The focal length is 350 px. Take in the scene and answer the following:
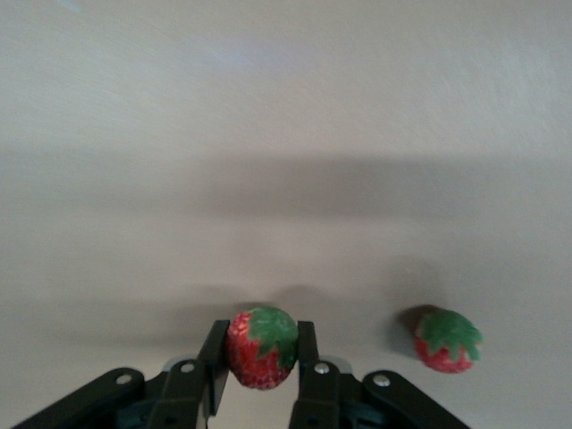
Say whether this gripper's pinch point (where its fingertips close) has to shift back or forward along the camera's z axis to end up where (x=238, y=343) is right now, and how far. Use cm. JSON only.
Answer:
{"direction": "back", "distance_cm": 2.4}

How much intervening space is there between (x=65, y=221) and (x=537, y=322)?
258 mm

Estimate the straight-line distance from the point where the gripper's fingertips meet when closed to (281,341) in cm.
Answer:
2.7

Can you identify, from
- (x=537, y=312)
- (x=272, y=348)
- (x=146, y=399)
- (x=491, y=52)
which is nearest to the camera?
(x=146, y=399)

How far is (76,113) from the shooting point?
15.3 centimetres

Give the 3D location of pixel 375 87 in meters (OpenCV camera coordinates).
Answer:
(0.040, -0.059, 0.159)

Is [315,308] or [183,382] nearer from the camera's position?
[183,382]

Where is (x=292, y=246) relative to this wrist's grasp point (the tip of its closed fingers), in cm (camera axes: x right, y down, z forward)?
(1.3, -4.4, 1.2)

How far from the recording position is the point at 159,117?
0.512ft

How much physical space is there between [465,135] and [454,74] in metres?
0.029

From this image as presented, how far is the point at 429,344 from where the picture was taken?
173mm

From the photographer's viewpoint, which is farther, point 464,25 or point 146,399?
point 464,25

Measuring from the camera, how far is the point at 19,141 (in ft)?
0.506

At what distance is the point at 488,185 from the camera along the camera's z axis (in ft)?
0.571

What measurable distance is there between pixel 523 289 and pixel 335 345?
10.9 cm

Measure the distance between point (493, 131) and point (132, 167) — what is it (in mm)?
174

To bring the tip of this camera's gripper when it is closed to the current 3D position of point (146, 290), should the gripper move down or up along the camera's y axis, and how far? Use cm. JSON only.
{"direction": "up", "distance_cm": 2.2}

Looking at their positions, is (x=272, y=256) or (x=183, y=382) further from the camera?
(x=272, y=256)

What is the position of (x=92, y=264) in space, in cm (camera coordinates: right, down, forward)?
(-9.7, 2.4, 17.1)

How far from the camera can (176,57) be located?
0.494 feet

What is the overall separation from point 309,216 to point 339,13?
92 mm

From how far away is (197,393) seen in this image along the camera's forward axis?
103 mm

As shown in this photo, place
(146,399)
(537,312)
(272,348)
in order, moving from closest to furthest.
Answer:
(146,399) < (272,348) < (537,312)

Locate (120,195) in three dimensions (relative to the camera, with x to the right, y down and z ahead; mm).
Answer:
(-80, -10, 163)

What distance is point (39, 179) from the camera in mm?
159

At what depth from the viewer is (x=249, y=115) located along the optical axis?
15.9 cm
